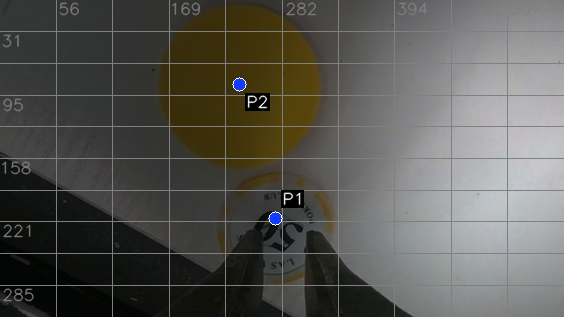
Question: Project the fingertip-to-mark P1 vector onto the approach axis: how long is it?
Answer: 1.0 centimetres.

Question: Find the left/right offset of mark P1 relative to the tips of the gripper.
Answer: Left by 0.3 centimetres.

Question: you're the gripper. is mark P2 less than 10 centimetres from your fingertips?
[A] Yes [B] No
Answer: A

